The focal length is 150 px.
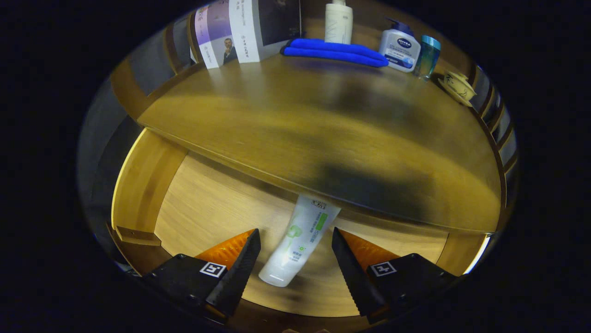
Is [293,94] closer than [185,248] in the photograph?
Yes

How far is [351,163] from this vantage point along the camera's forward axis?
0.236 ft

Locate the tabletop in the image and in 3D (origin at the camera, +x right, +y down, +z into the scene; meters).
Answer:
[286,120], at (-0.007, -0.036, 0.086)

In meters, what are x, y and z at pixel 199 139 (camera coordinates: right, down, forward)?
(-0.065, -0.025, 0.082)

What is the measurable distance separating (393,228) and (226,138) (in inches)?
8.26

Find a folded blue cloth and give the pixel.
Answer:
(333, 51)

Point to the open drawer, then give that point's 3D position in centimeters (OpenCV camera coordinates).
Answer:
(207, 208), at (-12.4, 5.6, 17.4)

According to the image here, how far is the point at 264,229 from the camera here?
164 mm

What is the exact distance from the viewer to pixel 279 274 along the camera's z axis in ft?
0.378

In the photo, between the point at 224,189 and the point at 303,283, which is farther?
the point at 224,189

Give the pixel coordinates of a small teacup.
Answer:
(459, 85)

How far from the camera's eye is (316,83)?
0.106 metres

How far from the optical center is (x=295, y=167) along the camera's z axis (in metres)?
0.071

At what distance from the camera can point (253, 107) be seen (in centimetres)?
9.3

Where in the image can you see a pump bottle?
(399, 48)

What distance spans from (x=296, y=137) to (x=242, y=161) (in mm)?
32

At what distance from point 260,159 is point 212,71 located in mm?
200

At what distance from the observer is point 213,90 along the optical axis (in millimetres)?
110

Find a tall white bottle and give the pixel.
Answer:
(338,21)

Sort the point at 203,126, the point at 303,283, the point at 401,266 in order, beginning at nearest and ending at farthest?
1. the point at 401,266
2. the point at 203,126
3. the point at 303,283

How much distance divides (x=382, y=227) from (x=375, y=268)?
119 mm

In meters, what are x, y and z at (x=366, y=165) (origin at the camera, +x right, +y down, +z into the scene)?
(0.034, -0.004, 0.071)

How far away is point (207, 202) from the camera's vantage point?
0.584 feet
